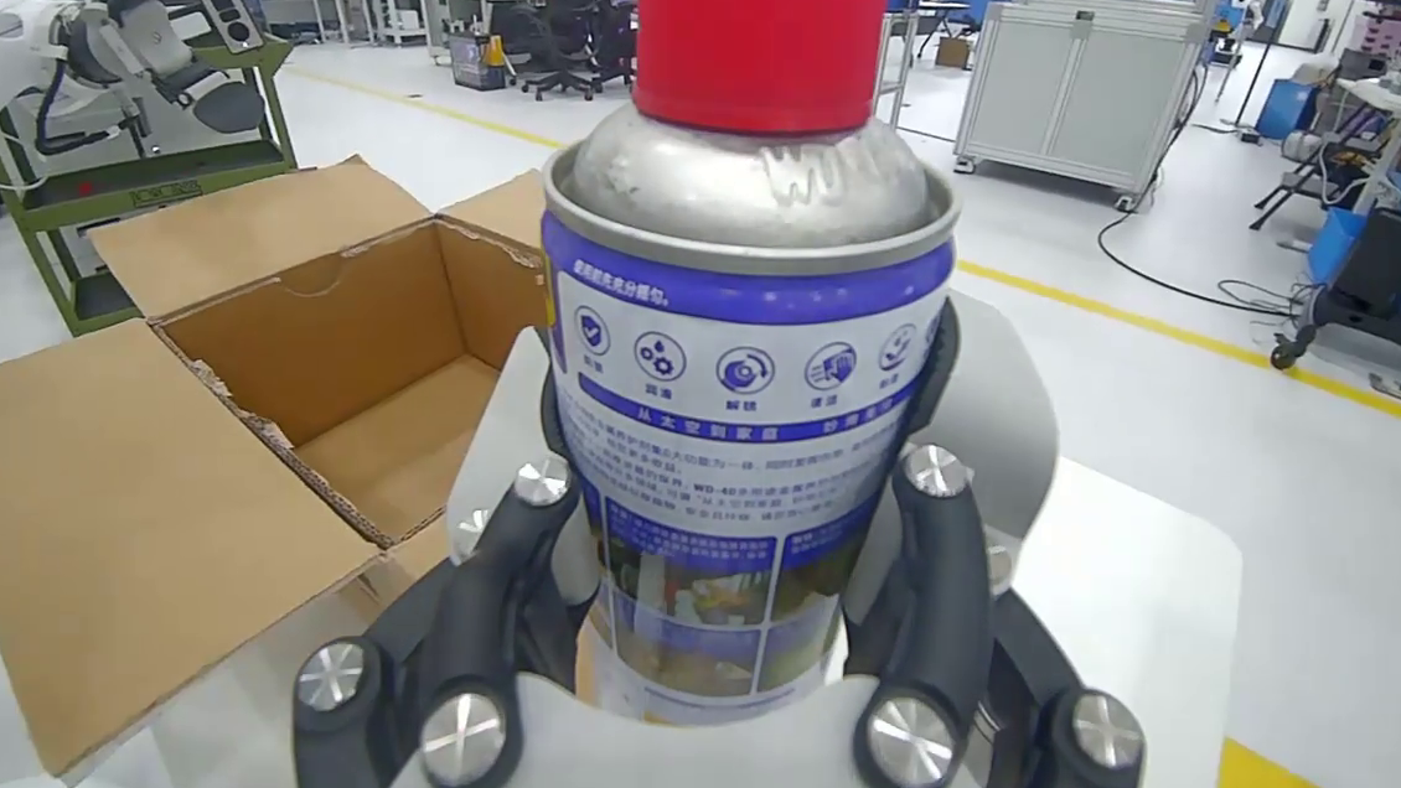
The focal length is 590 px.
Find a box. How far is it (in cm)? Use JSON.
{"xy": [158, 486], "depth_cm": 25.6}
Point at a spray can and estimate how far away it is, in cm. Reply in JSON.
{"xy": [753, 249], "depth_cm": 6.5}
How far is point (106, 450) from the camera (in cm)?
27.0
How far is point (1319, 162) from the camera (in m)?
2.704
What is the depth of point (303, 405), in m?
0.487
